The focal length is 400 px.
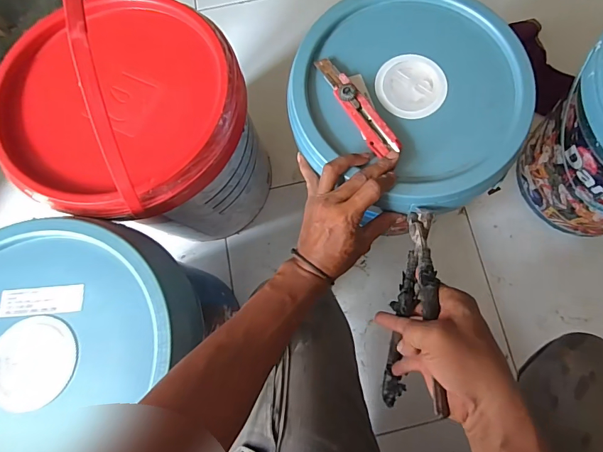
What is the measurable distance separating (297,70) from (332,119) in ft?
0.25

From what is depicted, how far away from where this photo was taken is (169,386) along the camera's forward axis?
0.36 m

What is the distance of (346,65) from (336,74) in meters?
0.03

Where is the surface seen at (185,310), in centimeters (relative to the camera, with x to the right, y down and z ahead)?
(-12.8, 9.2, 48.3)

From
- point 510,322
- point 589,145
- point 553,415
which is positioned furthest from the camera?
point 510,322

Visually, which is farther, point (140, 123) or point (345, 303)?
point (345, 303)

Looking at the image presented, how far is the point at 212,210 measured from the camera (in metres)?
0.66

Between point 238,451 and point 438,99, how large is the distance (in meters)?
0.48

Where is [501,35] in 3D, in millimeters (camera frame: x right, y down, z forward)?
(259, -247, 467)

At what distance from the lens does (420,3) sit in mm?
494

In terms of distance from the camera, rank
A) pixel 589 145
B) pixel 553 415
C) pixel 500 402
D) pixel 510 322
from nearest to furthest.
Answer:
pixel 500 402
pixel 553 415
pixel 589 145
pixel 510 322

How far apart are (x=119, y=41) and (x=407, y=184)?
41.1cm

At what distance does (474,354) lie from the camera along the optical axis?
0.32 m

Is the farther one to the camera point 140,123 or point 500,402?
point 140,123

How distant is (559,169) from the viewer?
0.62 metres

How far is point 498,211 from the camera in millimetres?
784

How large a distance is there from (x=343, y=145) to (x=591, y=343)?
40.1cm

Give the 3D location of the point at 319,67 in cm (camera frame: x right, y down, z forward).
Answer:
(2.5, -20.4, 49.3)

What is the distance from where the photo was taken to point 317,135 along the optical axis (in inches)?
18.65

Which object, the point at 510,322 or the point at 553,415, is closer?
the point at 553,415

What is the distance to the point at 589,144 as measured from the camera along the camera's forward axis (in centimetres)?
51.6

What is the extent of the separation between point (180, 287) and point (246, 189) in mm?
252

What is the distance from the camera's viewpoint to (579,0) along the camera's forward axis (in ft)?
2.72
